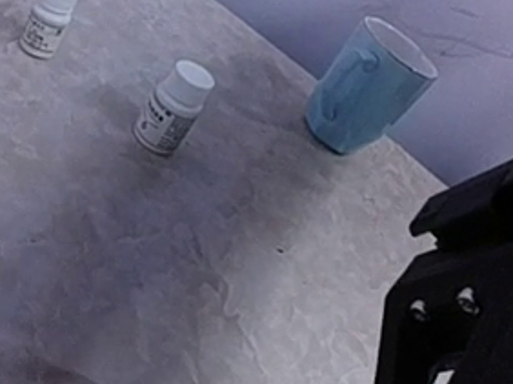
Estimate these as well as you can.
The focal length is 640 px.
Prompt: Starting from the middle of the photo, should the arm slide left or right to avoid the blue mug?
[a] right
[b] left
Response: [b]

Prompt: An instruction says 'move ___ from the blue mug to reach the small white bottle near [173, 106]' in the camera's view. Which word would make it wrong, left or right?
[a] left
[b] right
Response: [b]

